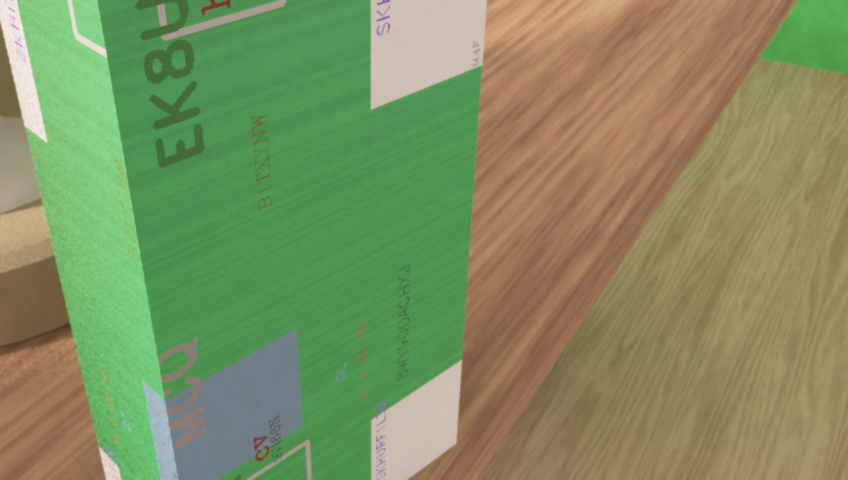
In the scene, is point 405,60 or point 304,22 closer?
point 304,22

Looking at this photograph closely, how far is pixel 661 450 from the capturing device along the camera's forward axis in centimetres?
152.0

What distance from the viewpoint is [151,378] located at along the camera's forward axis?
0.604 ft

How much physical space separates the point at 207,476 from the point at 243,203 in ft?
0.210

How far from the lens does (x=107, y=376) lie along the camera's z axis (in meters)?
0.203

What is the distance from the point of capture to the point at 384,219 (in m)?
0.209

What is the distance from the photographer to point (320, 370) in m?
0.215

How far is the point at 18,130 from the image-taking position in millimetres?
302

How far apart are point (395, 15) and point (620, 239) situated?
8.91 inches

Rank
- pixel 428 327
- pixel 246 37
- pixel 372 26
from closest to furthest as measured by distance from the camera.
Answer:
pixel 246 37, pixel 372 26, pixel 428 327

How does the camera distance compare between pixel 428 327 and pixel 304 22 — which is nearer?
pixel 304 22

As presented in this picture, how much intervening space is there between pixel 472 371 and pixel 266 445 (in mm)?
105

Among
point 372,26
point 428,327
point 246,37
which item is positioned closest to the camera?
point 246,37

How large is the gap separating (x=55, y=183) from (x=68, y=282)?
26mm

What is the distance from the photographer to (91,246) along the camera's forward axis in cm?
18.0

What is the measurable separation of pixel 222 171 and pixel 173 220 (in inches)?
0.48

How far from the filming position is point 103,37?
0.466ft

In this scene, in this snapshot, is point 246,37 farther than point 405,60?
No

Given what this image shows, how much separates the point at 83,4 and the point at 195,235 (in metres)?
0.046

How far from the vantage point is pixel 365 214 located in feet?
0.668

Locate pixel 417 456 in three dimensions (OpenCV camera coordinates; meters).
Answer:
(-0.002, 0.060, 0.264)

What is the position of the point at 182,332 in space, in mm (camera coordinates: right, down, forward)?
(-46, 17, 179)

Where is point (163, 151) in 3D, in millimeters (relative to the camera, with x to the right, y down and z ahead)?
(-44, -15, 159)
